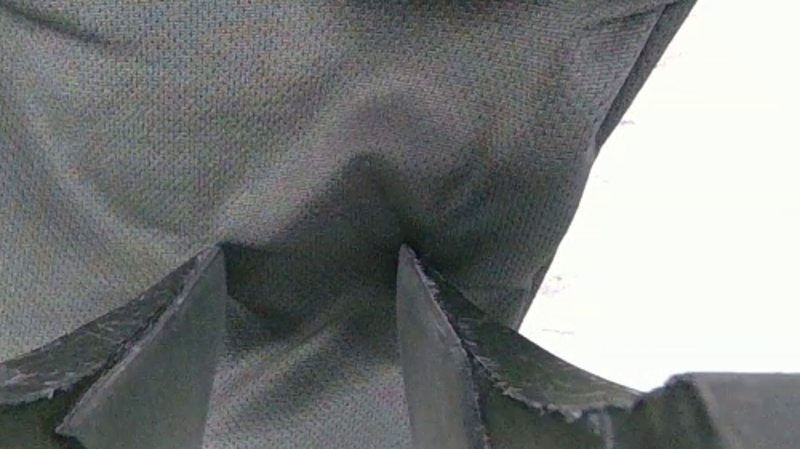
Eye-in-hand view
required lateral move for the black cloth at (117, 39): left
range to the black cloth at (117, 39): 5.1 inches
